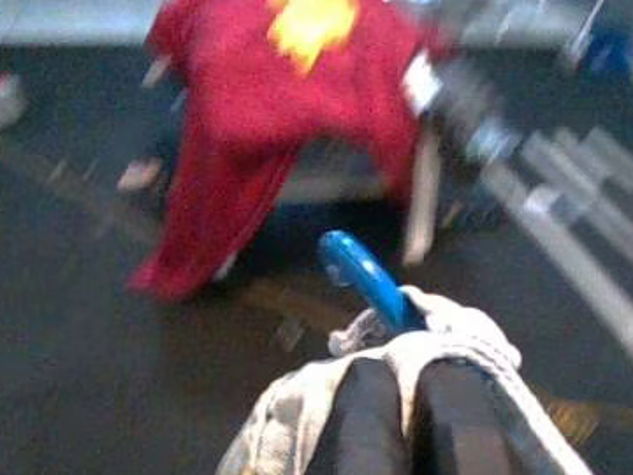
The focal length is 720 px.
**How far from pixel 392,76 is pixel 392,55 (m)?**
0.05

**How far from pixel 385,153 is pixel 389,433 (m)?**
1.22

**How far from pixel 387,78 is pixel 291,134 (m)?**
0.21

**What is the distance between the camera and pixel 387,78 (m)?**
1.29

**Tell me how much more distant pixel 392,55 is than pixel 389,433. Give it in m.**
1.24

**camera to pixel 392,76 distance pls
Give it in m.**
1.29

**How far is pixel 203,60 from where the picture was taken (m)?**
1.30

**How far off is pixel 291,134 from whoever took this picture (m)?**
1.22

